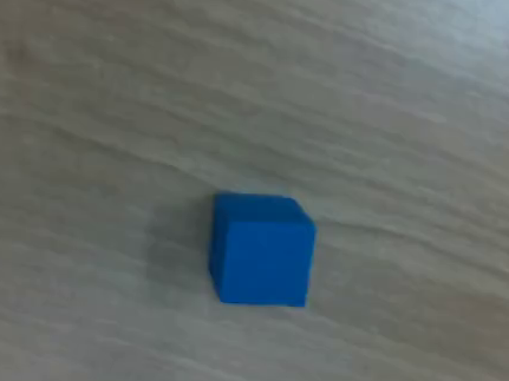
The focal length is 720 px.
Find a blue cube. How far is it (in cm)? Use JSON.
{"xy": [265, 235], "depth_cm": 19.9}
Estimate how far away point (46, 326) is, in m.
0.225
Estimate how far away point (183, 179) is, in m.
0.218
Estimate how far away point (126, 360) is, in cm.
23.2
